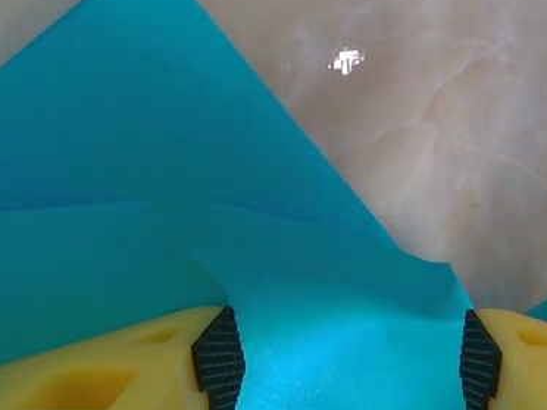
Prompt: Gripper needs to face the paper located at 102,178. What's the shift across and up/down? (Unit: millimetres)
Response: left: 33 mm / up: 31 mm

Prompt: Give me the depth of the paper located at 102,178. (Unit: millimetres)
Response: 77 mm

